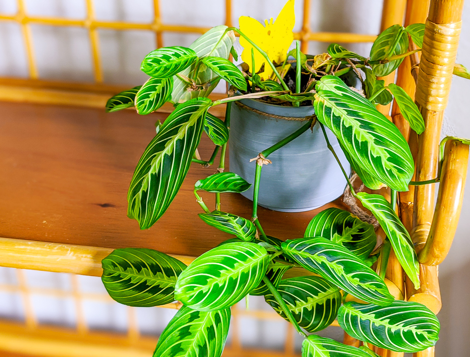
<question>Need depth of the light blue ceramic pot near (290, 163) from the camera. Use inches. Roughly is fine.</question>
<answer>roughly 24 inches</answer>
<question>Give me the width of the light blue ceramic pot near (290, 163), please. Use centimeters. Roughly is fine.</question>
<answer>roughly 13 centimeters</answer>
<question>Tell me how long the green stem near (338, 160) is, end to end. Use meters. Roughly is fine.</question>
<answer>roughly 0.07 meters</answer>
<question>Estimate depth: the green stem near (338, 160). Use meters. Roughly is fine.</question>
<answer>roughly 0.57 meters</answer>
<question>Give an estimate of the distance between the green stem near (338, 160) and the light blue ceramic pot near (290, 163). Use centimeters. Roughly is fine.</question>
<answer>roughly 5 centimeters</answer>
